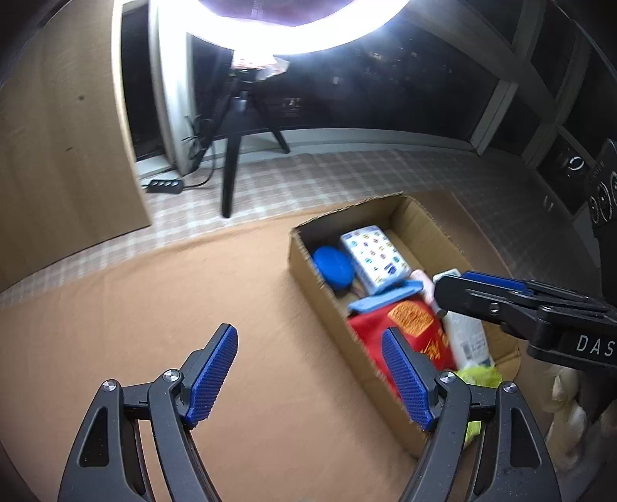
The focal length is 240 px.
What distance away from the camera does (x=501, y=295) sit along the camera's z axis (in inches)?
3.47

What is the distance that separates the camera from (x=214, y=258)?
25.8 cm

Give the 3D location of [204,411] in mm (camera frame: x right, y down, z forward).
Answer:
(-37, 53, 66)

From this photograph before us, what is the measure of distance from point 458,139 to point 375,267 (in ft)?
2.253

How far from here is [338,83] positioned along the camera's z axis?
14.10 inches

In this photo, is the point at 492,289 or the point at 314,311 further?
the point at 314,311

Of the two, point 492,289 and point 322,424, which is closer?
point 492,289

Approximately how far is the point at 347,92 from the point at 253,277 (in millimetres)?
399

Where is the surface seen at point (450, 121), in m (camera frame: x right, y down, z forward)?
(0.415, -0.415, 0.514)

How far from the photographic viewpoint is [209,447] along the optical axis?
0.151 meters

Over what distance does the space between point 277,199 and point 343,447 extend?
12.42 inches

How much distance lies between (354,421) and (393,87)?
585 millimetres

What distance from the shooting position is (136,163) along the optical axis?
0.311m

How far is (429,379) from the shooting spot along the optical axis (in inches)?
2.84

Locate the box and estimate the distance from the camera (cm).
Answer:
(309, 278), 21.9 cm

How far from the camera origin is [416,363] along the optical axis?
0.083m

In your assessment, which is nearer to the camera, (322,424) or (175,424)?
(175,424)

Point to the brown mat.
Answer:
(154, 309)

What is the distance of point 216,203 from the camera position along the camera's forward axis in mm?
310
